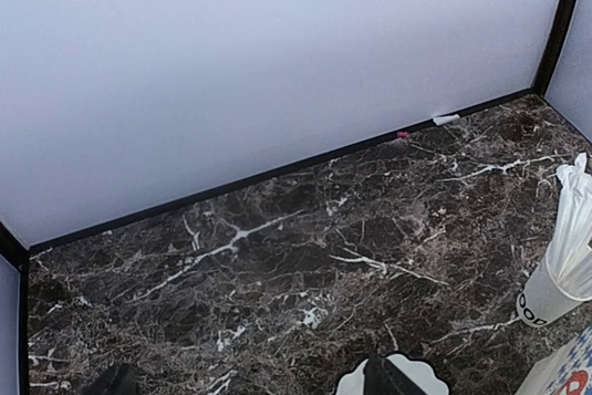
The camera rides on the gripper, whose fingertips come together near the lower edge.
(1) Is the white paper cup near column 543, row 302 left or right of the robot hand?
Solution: right
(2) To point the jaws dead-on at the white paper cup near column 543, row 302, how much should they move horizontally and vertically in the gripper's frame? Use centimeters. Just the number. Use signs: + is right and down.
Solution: [35.4, 17.9]
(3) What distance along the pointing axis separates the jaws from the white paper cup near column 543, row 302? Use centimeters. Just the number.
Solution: 18.6
